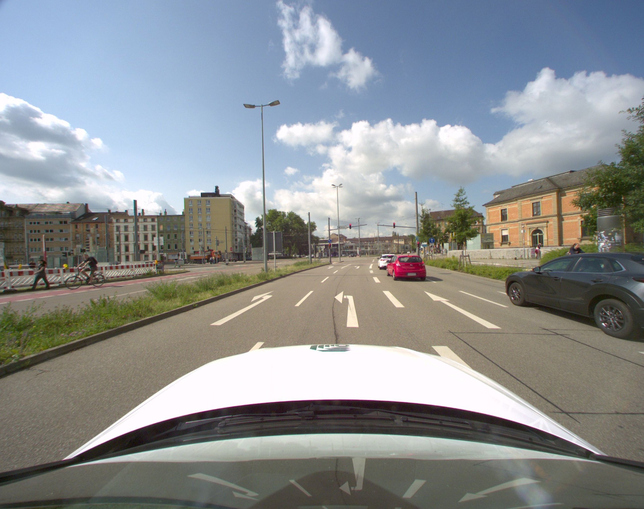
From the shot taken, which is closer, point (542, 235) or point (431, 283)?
point (431, 283)

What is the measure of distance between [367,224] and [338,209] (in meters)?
9.49

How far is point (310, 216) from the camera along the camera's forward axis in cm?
3306

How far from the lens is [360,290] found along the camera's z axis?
9.92 meters

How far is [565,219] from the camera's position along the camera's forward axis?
39.6 m

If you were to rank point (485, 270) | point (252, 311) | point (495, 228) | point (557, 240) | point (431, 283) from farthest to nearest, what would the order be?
1. point (495, 228)
2. point (557, 240)
3. point (485, 270)
4. point (431, 283)
5. point (252, 311)

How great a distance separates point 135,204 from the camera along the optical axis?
23150 mm

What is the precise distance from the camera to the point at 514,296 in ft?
23.2

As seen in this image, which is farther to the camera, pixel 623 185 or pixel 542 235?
pixel 542 235

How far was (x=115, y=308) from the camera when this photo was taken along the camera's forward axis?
574cm

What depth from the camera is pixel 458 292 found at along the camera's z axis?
29.7ft

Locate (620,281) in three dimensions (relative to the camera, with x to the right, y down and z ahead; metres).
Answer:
(5.03, 0.48, 4.12)

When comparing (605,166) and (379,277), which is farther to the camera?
(379,277)

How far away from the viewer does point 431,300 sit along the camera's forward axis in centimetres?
767

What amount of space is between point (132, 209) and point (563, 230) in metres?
60.1

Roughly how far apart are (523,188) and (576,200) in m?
51.0

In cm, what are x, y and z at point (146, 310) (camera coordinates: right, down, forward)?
(-476, 149, 636)

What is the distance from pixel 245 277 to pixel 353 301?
25.9 feet

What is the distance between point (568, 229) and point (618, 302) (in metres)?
49.2

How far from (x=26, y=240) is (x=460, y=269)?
125352 millimetres

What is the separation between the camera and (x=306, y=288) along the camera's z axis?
10.8m

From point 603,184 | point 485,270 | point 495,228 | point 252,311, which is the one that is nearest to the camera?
point 252,311

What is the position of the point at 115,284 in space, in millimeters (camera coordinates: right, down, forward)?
(-13005, 1905, 14879)
